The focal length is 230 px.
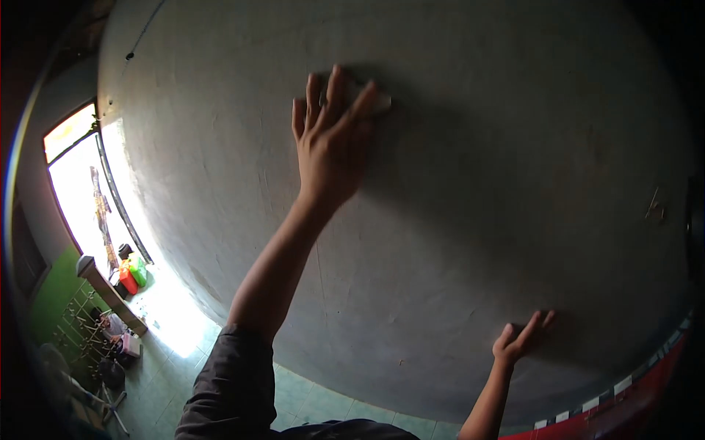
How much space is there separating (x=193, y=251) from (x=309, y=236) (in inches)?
31.73

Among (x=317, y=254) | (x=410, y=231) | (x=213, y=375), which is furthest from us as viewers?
(x=317, y=254)

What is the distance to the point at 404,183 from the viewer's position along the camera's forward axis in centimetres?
27.5

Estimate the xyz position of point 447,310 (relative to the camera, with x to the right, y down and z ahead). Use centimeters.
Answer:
(16.9, 15.4, 38.1)

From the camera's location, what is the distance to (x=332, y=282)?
1.513 ft

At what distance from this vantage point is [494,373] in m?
0.350

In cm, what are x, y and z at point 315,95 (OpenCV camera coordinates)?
(-4.9, -15.9, 23.5)

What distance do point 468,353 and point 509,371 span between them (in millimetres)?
125

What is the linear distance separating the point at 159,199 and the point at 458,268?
1086mm

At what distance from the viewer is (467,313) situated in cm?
36.8

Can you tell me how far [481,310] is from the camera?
1.146 ft

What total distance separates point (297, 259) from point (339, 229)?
93mm

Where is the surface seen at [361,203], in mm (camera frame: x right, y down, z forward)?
(7, -36, 324)

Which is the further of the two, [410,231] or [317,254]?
[317,254]

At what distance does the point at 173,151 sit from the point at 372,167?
0.576m

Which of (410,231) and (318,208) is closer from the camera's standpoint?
(318,208)

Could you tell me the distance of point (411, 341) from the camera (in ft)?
1.616

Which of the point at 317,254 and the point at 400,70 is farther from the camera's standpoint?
the point at 317,254

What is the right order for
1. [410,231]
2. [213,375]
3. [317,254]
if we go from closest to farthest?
[213,375]
[410,231]
[317,254]

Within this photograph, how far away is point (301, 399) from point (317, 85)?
5.328 feet

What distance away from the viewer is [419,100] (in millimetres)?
207

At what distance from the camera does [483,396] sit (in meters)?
0.337

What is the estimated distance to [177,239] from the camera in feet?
2.684
